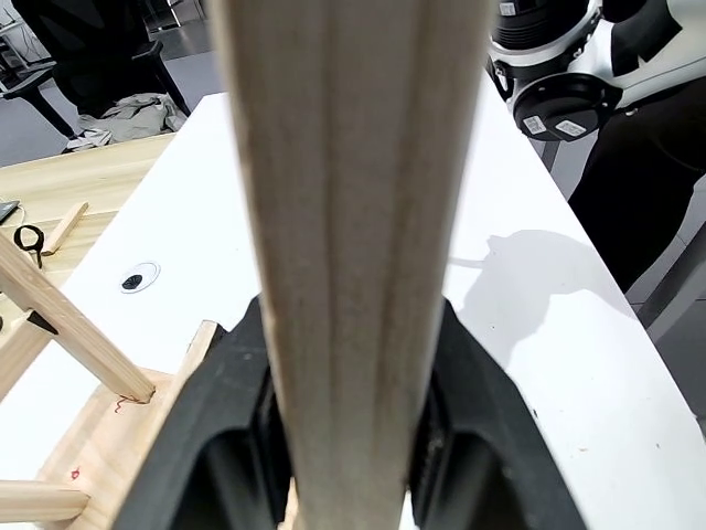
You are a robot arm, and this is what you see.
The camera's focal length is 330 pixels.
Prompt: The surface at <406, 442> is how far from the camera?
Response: Its depth is about 0.062 meters.

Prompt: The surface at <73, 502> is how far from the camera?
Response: Its depth is about 0.278 meters.

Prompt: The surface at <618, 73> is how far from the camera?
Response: Its depth is about 0.237 meters.

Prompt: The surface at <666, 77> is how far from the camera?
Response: Its depth is about 0.228 meters.

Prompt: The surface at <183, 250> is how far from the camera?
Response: Its depth is about 0.515 meters.

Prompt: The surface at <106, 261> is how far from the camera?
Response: Its depth is about 0.530 meters.

